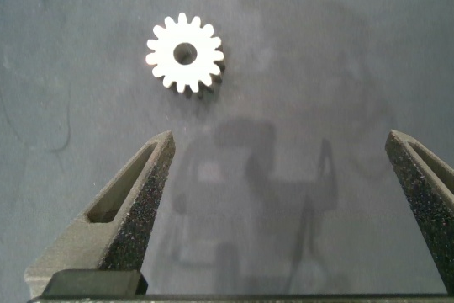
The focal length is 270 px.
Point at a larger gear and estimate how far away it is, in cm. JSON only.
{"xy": [187, 57], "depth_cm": 19.8}
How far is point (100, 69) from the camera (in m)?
0.204
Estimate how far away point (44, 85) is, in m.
0.202
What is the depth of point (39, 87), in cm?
20.2
